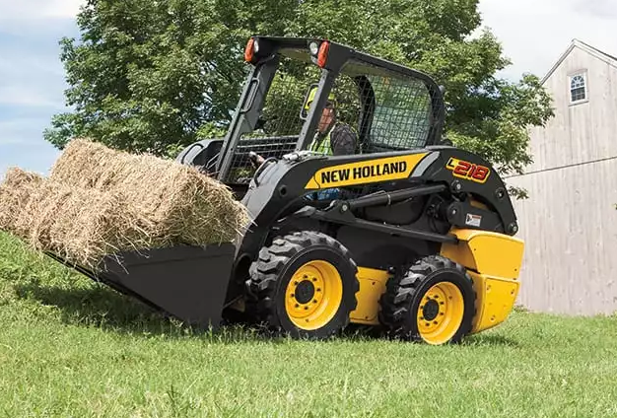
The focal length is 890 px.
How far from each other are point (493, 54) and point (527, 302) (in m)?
8.36

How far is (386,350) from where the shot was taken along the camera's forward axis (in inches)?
305

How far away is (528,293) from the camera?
2657 cm

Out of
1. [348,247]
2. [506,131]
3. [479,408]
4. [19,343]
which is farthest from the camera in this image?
[506,131]

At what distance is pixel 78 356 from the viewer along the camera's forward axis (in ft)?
21.6

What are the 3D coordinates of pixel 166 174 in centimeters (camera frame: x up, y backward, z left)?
(28, -748, 119)

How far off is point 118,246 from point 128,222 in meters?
0.21

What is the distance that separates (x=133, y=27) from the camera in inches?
963

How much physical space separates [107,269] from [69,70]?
19438mm

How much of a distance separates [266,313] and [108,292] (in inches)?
84.2

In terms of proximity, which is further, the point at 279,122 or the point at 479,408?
the point at 279,122

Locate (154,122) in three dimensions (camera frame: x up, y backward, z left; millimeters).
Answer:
(2160, -22352, 3862)

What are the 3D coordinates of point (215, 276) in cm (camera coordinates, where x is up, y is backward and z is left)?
(-58, -773, 80)

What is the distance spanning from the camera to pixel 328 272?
824cm

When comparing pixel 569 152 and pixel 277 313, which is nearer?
pixel 277 313

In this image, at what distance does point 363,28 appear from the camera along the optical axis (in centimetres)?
2130

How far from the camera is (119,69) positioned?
80.3 feet

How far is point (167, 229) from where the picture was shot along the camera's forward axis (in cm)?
736

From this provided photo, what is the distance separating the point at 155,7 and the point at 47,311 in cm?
1709

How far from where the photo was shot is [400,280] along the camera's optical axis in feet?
29.4

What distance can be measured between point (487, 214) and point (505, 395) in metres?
5.09

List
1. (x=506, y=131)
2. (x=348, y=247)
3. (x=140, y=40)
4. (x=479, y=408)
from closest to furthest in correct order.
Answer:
1. (x=479, y=408)
2. (x=348, y=247)
3. (x=506, y=131)
4. (x=140, y=40)
